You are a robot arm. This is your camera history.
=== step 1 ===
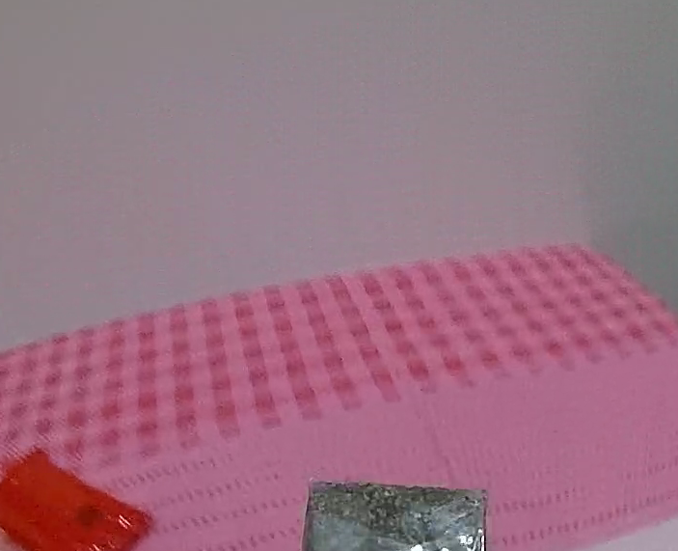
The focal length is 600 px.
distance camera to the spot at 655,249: 0.56 m
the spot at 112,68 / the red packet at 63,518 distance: 0.29 m
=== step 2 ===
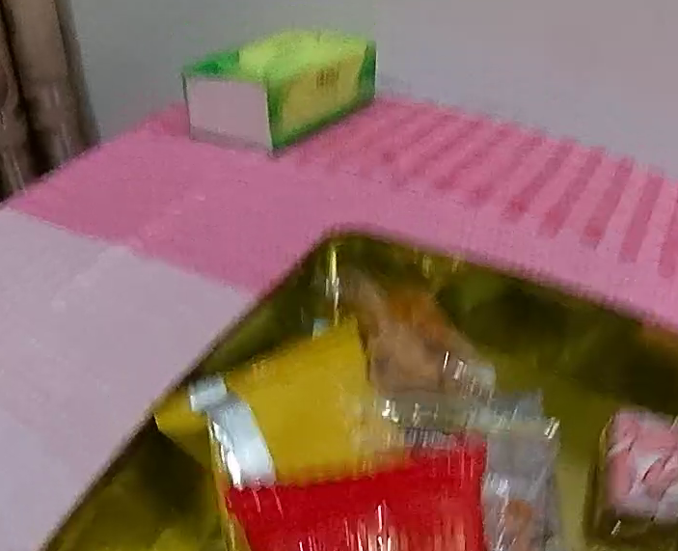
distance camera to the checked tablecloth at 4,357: 0.28 m
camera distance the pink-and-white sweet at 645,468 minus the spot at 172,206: -0.21 m
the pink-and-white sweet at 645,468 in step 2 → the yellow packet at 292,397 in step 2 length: 0.13 m
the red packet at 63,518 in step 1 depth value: 0.28 m
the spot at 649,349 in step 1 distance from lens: 0.39 m
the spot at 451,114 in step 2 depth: 0.51 m
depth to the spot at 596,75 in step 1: 0.46 m
